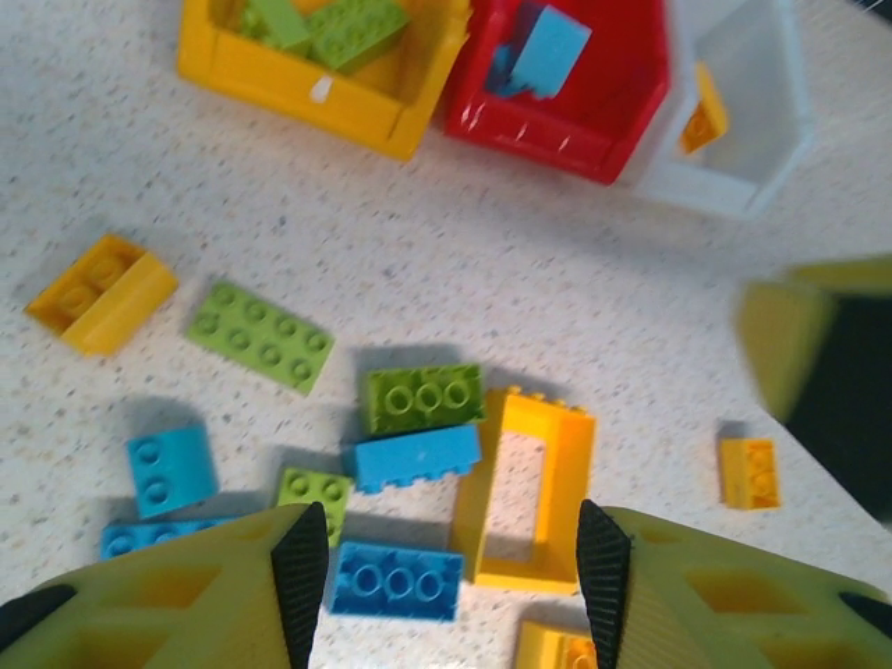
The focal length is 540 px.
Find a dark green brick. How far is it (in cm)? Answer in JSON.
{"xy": [423, 397], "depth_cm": 28.2}
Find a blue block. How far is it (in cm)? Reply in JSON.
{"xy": [414, 456], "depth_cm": 26.1}
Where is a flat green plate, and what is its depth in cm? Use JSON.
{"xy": [261, 335], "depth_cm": 26.2}
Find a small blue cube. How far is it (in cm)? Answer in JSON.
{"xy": [170, 468], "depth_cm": 21.9}
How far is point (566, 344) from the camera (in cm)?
34.9
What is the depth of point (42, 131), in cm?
24.7
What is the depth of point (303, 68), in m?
0.258
